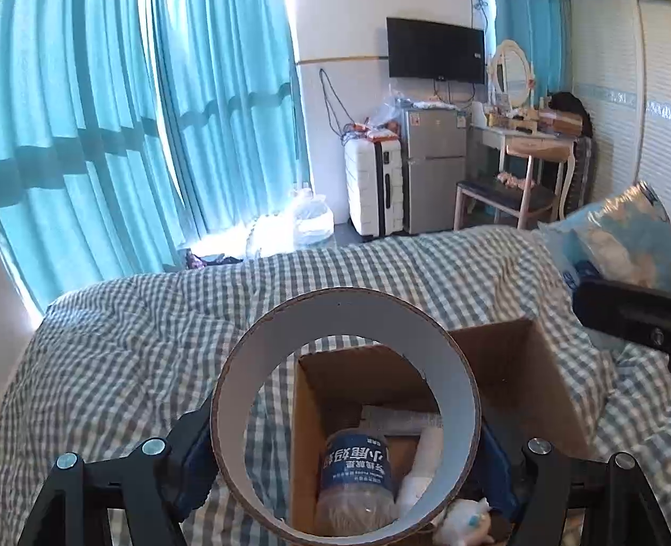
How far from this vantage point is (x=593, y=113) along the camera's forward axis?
1.817 m

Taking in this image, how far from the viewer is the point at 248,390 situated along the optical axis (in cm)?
10.5

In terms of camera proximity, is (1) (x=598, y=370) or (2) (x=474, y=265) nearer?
(1) (x=598, y=370)

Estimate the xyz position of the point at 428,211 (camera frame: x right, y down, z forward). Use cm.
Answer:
(57.9, -39.4, 198.4)

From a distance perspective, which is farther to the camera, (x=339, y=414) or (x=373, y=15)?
(x=373, y=15)

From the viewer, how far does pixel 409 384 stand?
0.303 m

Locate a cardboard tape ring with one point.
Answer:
(345, 416)

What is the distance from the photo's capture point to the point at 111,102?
3.611 feet

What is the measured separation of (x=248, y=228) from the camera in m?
2.244

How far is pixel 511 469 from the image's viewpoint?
0.201ft

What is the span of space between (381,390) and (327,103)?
2.055 m

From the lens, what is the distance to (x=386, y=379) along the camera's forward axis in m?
0.294

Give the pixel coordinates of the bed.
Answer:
(133,356)

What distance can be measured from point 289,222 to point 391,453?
1.531 meters

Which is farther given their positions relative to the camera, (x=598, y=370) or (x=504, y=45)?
(x=504, y=45)

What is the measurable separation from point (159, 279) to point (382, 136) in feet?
4.953

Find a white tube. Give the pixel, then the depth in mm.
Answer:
(425, 457), 248 mm

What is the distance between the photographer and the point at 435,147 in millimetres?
1800

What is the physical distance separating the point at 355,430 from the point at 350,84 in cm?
213.3

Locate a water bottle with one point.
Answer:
(355, 483)

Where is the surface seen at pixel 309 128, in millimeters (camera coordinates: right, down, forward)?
(-178, -959, 2033)

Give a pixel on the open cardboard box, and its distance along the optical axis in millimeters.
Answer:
(528, 382), 263 millimeters
